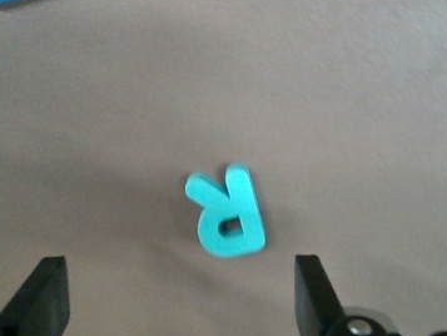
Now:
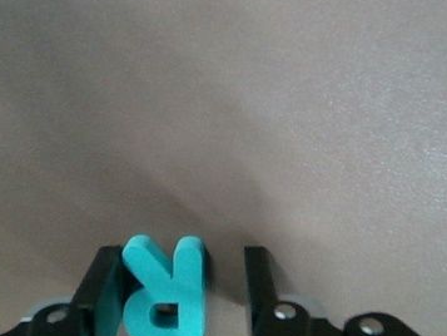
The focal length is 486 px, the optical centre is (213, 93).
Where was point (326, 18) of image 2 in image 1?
out of view
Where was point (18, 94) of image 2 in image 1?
[75, 97]
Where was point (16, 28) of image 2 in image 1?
[54, 47]
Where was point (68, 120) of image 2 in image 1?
[121, 102]
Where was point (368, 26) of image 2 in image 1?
out of view
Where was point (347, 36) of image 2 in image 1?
out of view
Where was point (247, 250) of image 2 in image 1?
on the gripper
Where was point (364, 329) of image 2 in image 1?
on the gripper
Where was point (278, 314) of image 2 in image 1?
on the gripper
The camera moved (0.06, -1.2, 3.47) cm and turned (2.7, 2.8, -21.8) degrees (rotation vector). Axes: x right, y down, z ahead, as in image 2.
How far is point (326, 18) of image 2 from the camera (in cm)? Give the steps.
Match in image 1: out of view, so can't triangulate
Depth ≈ 15.0 cm
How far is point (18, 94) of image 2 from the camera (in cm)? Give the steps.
Match in image 1: (75, 97)
Lens distortion: small
With the camera's turn undone = (75, 97) rotated by (-2.7, -2.8, 21.8) degrees = (54, 63)
Parallax in x = 54 − 18 = 36 px
Pixels from centre = 54 − 213 = -159 px
Depth = (focal length × move right − pixels from centre × move ahead) ÷ parallax = (486 × 0.06 − (-159) × 3.47) ÷ 36 = (29.16 − (-551.73)) ÷ 36 = 580.89 ÷ 36 = 16.1 cm
